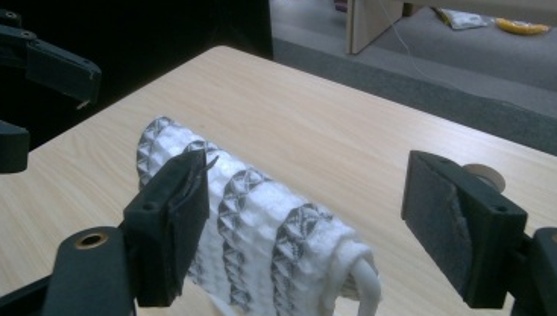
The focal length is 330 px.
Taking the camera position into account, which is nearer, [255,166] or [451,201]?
[451,201]

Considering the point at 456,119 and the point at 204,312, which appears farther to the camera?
the point at 456,119

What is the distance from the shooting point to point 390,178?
0.397m

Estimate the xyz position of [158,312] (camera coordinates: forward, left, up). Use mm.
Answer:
(312, 113, -145)

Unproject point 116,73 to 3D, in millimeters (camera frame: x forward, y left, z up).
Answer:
(1148, 573, 298)

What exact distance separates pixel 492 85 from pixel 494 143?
1.304 metres

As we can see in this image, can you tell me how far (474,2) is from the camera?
1.303 m

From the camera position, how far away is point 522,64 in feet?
5.162

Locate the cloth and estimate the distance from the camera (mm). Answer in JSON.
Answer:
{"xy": [258, 210], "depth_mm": 144}

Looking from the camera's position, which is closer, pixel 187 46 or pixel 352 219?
pixel 352 219

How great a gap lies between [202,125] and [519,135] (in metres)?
1.286

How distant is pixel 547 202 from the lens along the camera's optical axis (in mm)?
351

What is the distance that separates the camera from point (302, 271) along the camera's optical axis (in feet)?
0.435

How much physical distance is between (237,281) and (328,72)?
1.620m

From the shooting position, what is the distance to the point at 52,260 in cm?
36.3

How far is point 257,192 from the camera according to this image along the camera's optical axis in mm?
148

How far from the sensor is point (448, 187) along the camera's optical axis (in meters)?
0.078

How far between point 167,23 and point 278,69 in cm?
86.3
